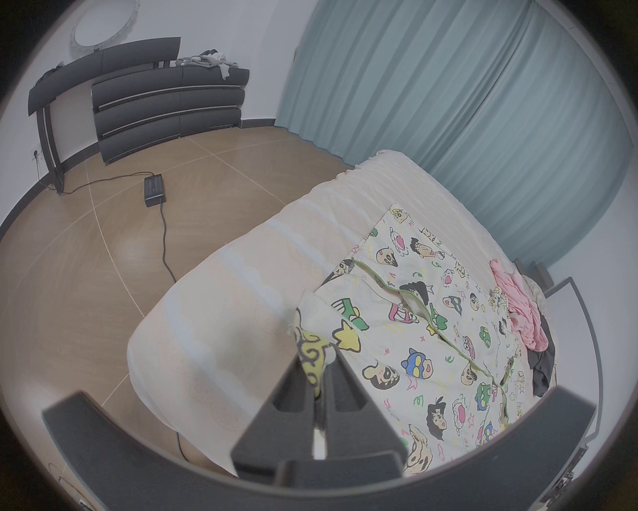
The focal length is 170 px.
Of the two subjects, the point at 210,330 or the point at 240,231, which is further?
the point at 240,231

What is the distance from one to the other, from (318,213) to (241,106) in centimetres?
172.1

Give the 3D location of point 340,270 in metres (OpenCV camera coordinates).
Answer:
(0.027, 0.018, 0.207)

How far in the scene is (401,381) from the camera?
13.6cm

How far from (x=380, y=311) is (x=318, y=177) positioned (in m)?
1.25

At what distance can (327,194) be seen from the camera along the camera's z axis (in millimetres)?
316

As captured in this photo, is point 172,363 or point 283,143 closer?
point 172,363

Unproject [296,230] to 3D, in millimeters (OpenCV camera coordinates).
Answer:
(-29, -34, 227)

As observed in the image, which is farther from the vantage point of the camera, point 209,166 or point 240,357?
point 209,166

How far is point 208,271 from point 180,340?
0.231 feet

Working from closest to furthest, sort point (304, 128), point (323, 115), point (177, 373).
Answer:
1. point (177, 373)
2. point (323, 115)
3. point (304, 128)

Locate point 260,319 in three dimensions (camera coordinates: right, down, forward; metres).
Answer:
(-0.050, 0.056, 0.141)

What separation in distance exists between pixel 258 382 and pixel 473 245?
79.5 cm

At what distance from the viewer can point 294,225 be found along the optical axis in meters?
0.23

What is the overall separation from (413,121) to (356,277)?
1.58 m

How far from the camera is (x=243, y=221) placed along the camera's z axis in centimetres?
74.5

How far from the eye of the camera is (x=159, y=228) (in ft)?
1.84

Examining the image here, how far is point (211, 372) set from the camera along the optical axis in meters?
0.10

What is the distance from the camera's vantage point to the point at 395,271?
244 mm

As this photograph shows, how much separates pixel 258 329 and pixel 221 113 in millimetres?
1742

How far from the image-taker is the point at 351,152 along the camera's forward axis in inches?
59.10

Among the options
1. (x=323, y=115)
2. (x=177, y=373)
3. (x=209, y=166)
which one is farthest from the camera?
(x=323, y=115)

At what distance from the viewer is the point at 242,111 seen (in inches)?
48.18
